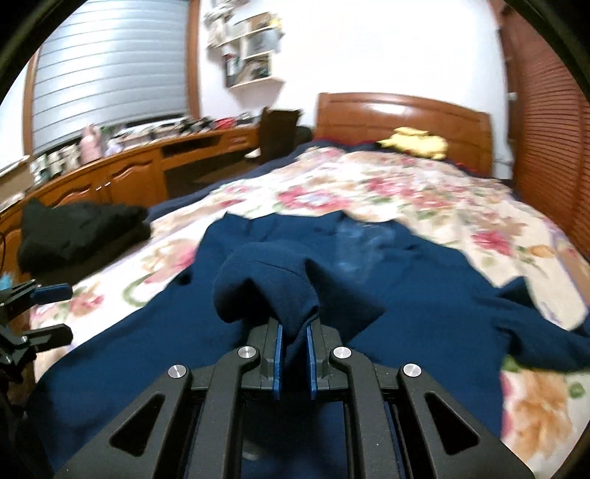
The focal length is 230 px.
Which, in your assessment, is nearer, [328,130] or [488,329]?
[488,329]

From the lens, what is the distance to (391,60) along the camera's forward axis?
1.257 metres

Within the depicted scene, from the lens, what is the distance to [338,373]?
7.0cm

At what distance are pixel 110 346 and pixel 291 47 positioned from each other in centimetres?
224.6

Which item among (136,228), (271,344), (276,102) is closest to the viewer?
(271,344)

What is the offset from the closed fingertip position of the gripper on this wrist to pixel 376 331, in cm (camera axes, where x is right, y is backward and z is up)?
(7.7, -8.4, -5.1)

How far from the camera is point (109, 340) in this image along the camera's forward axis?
0.209 meters

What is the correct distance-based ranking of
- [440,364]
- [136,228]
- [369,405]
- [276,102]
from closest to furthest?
1. [369,405]
2. [440,364]
3. [136,228]
4. [276,102]

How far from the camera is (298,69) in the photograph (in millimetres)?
1575

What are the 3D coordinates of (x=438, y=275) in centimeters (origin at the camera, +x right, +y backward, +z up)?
(19.6, -28.5, -4.5)

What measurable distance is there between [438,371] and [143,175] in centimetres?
136.8

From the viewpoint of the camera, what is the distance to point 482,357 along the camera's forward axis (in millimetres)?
166

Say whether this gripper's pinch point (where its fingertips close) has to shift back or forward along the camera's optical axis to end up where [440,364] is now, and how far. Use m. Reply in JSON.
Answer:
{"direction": "forward", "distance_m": 0.043}

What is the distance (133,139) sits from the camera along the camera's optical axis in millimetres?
1146

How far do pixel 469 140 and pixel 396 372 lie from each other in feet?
5.956

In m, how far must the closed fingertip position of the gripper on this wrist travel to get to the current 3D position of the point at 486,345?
0.223

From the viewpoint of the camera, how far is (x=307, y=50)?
4.808 ft

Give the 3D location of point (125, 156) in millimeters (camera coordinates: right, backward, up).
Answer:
(-865, -870, 436)

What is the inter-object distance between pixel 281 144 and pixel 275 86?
770 mm

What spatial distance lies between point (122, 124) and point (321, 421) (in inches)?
75.19

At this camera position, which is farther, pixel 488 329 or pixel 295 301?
pixel 488 329

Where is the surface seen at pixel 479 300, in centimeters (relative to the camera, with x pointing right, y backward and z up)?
(23.5, -23.0, -7.4)

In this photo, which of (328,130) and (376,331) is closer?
(376,331)

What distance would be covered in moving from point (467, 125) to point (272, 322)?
1.848 m

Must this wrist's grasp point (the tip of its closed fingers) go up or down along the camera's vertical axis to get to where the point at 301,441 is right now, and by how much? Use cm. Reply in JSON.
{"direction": "down", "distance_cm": 12.8}

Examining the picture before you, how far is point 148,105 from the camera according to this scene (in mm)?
1292

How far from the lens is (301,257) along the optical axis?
0.372 ft
